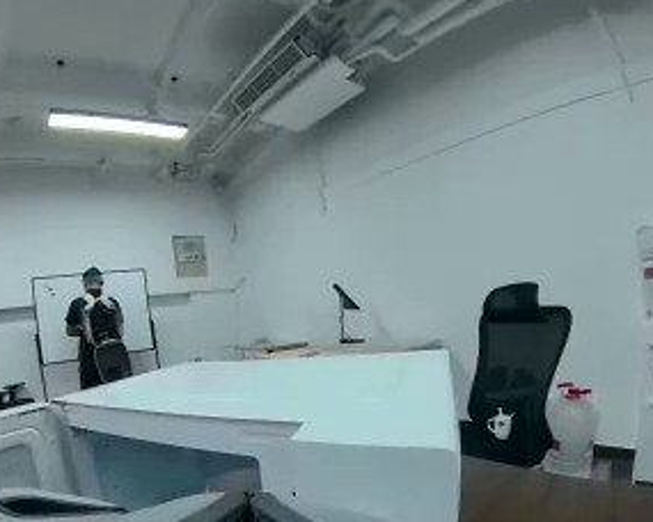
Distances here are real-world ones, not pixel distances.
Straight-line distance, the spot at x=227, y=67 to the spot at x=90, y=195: 2.18 m.
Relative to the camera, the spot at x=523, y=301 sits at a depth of 1.51 m.
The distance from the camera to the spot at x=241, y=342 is 4.64 m.
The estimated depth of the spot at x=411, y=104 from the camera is 2.87 m.
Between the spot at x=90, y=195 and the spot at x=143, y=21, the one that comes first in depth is the spot at x=143, y=21.
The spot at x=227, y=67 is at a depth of 3.17 m.
